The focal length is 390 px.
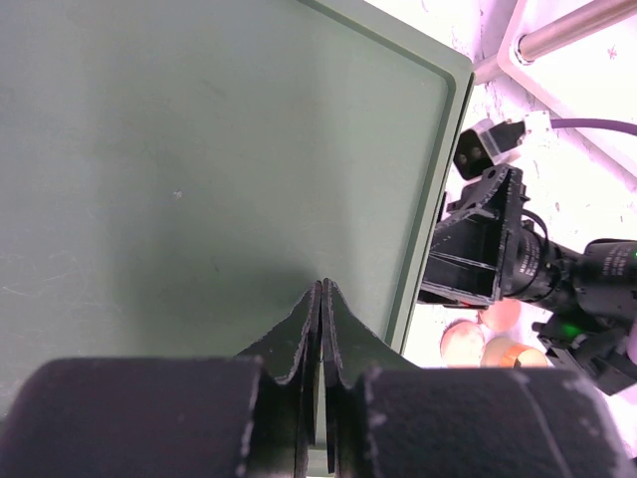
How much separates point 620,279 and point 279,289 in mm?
239

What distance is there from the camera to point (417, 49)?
0.506ft

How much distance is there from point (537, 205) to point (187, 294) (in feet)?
1.554

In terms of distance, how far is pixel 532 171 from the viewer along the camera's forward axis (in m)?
0.477

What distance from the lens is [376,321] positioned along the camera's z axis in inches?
6.28

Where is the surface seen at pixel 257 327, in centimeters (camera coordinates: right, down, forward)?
(-2.4, 3.1, 14.0)

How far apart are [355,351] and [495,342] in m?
0.430

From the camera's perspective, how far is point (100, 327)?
12.1cm

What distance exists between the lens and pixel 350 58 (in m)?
0.148

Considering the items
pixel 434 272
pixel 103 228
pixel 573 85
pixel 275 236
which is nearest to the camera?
pixel 103 228

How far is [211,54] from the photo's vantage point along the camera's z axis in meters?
0.130

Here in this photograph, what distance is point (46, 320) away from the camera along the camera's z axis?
116 mm

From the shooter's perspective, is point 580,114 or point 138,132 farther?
point 580,114

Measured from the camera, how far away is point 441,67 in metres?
0.159

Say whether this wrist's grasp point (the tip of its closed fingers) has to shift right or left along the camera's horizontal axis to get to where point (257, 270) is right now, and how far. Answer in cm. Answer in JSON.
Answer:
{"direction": "left", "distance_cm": 2.2}

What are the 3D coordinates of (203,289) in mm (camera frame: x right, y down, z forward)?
(-41, 17, 133)

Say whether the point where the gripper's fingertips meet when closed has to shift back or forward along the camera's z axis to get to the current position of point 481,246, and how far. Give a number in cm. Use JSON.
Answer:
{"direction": "forward", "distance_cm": 12.0}

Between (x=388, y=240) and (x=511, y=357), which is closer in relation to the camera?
(x=388, y=240)

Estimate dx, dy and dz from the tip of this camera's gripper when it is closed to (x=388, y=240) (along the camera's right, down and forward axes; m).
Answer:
(0.028, -0.019, 0.010)

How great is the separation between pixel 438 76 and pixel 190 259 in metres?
0.124

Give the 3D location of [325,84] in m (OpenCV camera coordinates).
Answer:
(0.001, -0.058, 0.145)

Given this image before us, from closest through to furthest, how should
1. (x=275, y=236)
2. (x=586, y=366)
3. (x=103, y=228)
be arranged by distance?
(x=103, y=228), (x=275, y=236), (x=586, y=366)

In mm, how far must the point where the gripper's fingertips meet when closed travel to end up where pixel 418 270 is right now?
44

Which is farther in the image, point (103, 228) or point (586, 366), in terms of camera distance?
point (586, 366)

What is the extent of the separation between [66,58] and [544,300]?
33.2cm

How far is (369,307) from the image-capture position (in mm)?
158

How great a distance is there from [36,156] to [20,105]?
15 millimetres
